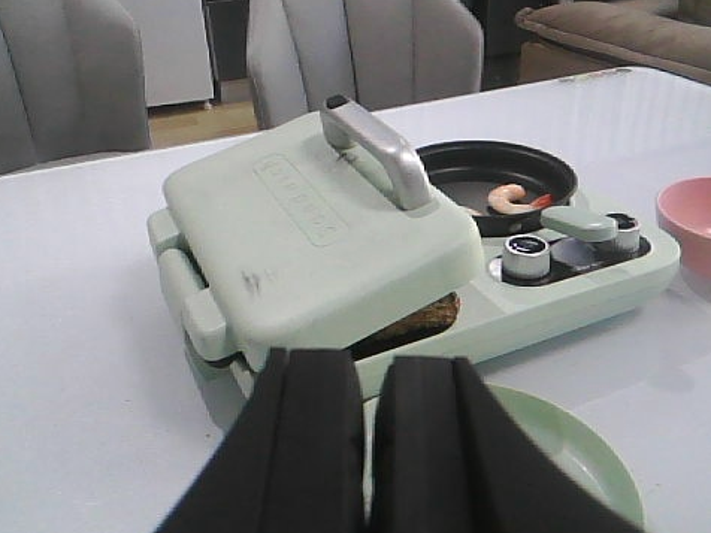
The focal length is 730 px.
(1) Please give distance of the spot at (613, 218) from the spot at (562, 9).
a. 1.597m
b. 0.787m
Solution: a.
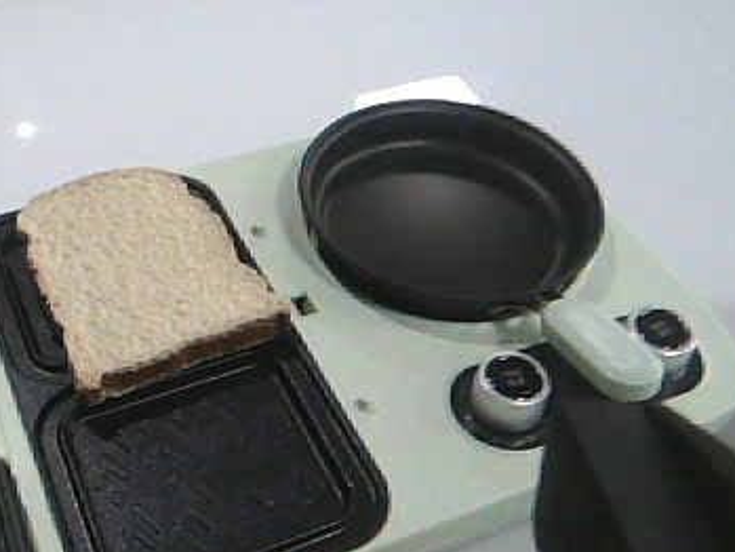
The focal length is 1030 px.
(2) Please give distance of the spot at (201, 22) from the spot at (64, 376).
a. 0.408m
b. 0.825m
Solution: a.
